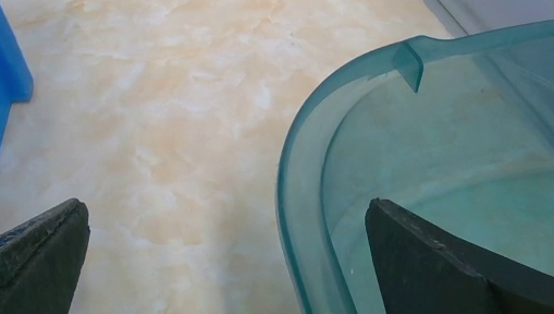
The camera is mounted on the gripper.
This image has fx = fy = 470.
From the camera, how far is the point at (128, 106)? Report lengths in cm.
About 27.0 cm from the camera.

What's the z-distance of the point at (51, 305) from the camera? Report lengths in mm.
It's about 116 mm away.

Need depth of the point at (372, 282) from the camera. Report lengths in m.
Roughly 0.225 m from the viewpoint.

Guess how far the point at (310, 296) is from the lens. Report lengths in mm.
Close to 132 mm.

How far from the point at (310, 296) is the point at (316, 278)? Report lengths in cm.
Looks like 0.5 cm.

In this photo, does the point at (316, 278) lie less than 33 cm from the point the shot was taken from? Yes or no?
yes

